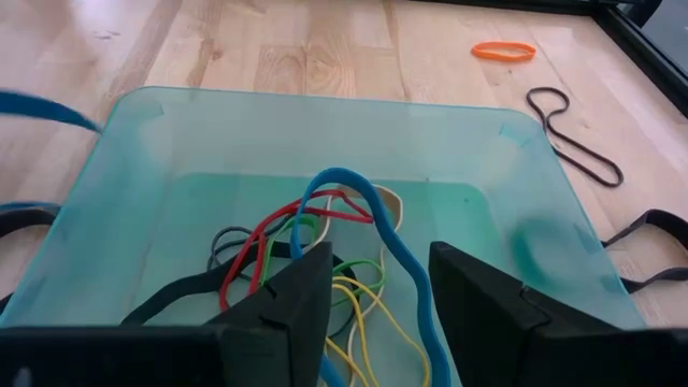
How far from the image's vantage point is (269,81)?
1.050ft

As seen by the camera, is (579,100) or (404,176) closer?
(404,176)

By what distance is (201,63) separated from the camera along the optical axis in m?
0.325

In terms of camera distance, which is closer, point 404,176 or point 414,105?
point 414,105

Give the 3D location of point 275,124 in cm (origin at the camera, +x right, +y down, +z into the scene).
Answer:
(-4.5, -4.6, 22.4)

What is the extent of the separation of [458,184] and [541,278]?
88 millimetres

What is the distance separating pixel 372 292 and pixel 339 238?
1.98 inches

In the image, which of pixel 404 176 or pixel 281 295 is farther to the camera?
pixel 404 176

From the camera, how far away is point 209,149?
9.32 inches

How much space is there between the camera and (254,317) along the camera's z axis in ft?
0.198

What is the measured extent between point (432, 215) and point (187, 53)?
27.4cm

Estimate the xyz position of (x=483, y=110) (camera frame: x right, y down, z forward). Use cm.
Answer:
(8.9, -5.5, 22.4)

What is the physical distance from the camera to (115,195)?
0.188 metres

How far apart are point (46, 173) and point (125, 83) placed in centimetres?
10.4

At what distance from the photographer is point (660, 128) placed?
0.344m

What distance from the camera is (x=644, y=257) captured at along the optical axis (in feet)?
0.812

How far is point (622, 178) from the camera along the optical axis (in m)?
0.292

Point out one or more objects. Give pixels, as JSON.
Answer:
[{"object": "blue band", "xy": [387, 229]}]
